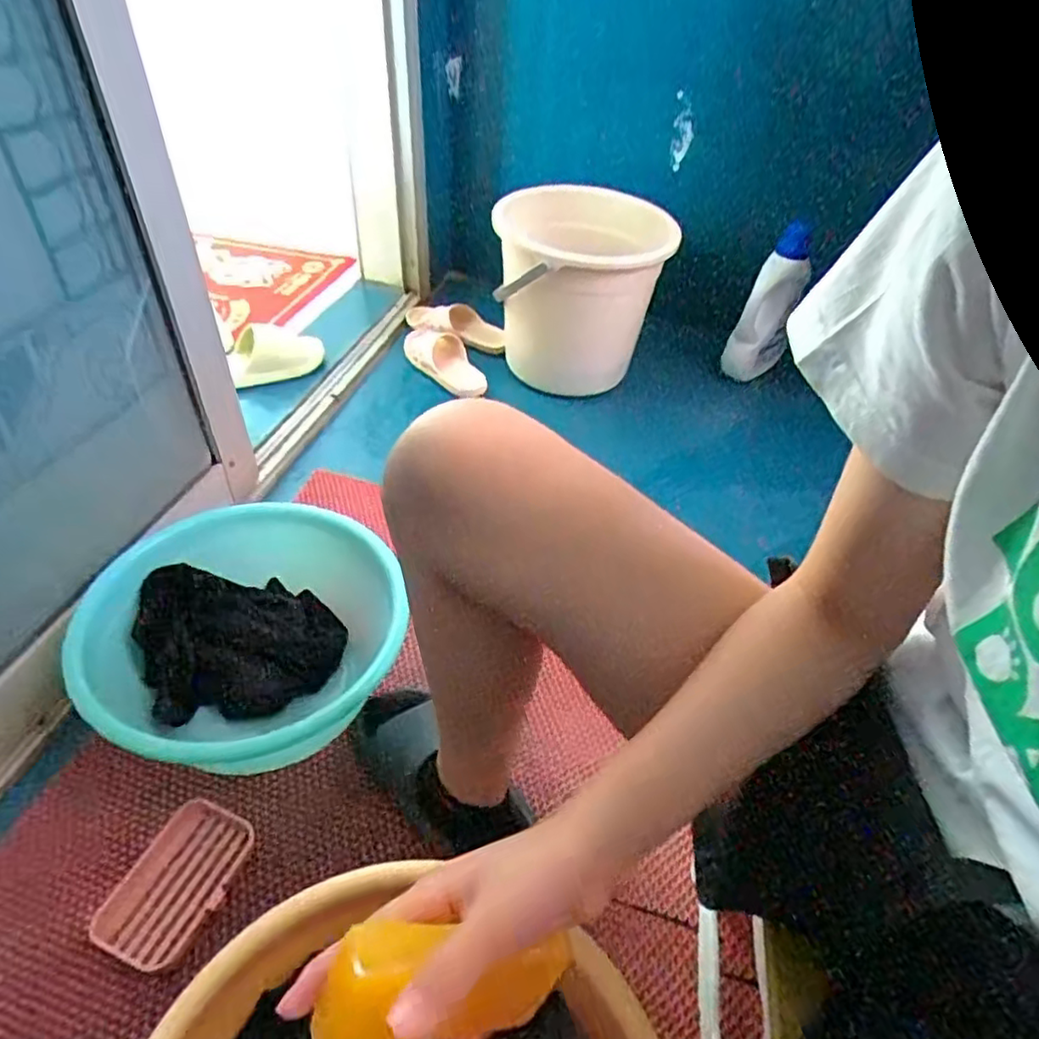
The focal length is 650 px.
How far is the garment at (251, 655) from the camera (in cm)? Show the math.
Edges: (132, 639), (347, 639)
True size ≈ 25.4 cm
Size in the image = 347 − 132 = 215 px
Distance = focal length × true size / size in the image = 650 × 25.4 / 215 = 76.8 cm
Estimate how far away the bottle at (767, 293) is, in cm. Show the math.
Edges: (808, 225), (735, 382)
True size ≈ 34.0 cm
Size in the image = √((808 − 735)² + (382 − 225)²) = 173 px
Distance = focal length × true size / size in the image = 650 × 34.0 / 173 = 127.7 cm
